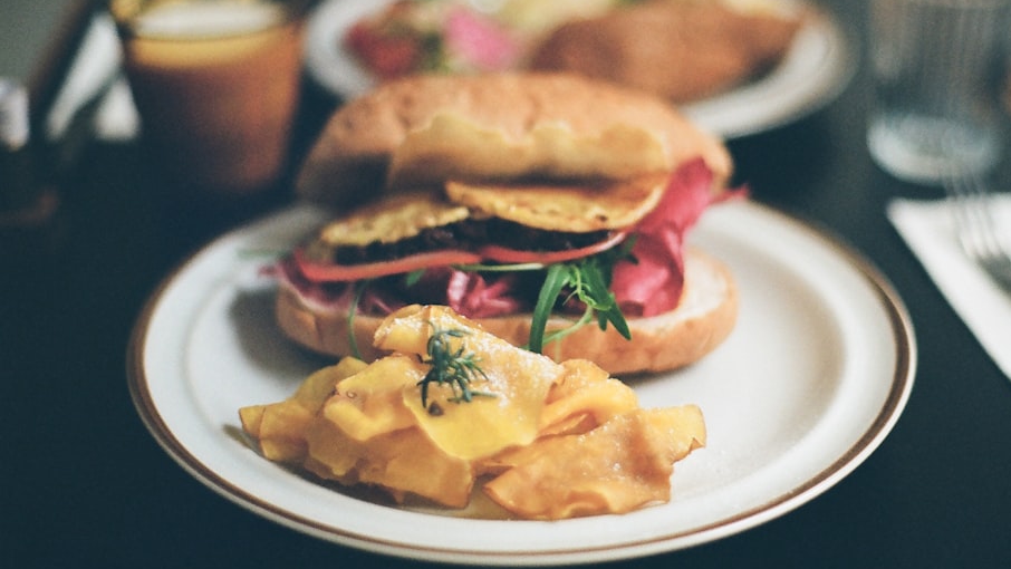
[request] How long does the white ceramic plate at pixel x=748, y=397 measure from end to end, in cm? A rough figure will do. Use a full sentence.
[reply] The overall length of the white ceramic plate at pixel x=748, y=397 works out to 24 centimeters.
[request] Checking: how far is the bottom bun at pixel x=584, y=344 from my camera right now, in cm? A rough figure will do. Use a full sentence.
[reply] The bottom bun at pixel x=584, y=344 lies at roughly 49 centimeters from the camera.
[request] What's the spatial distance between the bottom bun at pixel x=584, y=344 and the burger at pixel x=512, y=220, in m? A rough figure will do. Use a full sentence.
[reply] distance from the bottom bun at pixel x=584, y=344 to the burger at pixel x=512, y=220 is roughly 0.05 meters
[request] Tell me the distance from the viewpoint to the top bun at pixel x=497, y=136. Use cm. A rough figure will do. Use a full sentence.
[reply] In this image, the depth of the top bun at pixel x=497, y=136 is roughly 51 centimeters.
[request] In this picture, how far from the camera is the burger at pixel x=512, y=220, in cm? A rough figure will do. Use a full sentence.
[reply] The burger at pixel x=512, y=220 appears at a camera distance of 50 centimeters.
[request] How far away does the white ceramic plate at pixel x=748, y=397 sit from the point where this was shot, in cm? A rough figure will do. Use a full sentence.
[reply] The estimated depth of the white ceramic plate at pixel x=748, y=397 from the camera is 49 centimeters.
